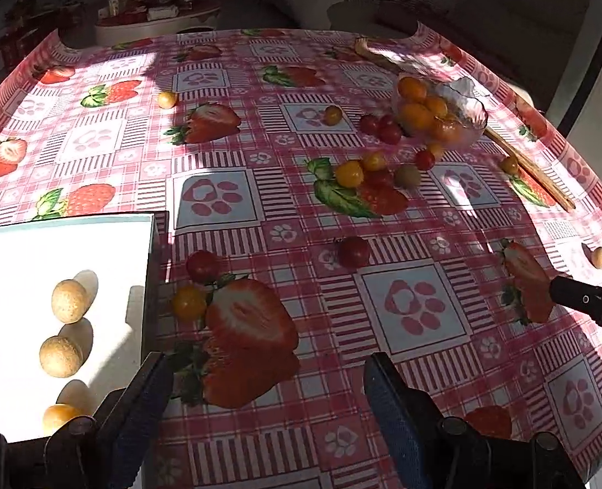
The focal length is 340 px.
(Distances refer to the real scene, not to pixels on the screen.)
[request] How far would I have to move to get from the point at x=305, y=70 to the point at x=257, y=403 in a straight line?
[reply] About 0.459 m, straight-line.
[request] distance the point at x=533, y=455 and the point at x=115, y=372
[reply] ~0.198 m
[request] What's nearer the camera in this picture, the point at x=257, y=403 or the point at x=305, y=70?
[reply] Should be the point at x=257, y=403.
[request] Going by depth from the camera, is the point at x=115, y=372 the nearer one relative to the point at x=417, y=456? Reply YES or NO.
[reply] NO
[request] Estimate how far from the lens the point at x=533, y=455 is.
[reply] 0.054 m from the camera.
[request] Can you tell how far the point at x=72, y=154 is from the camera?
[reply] I'd estimate 0.288 m.
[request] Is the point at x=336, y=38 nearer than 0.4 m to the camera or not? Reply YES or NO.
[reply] NO
